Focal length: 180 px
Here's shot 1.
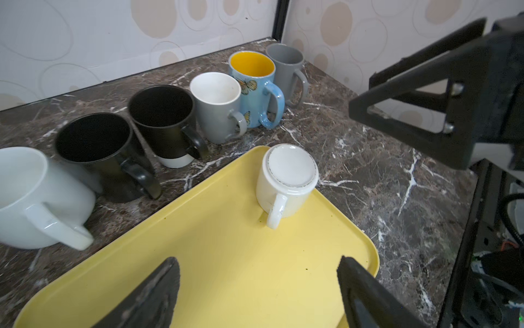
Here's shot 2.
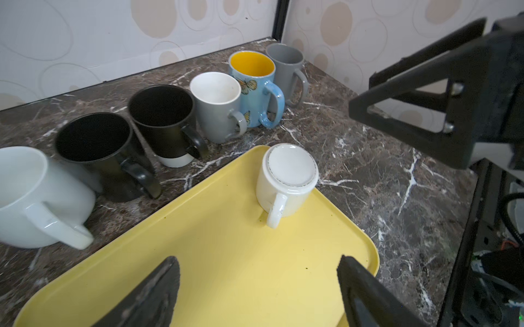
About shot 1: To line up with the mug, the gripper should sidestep left.
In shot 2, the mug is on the left.
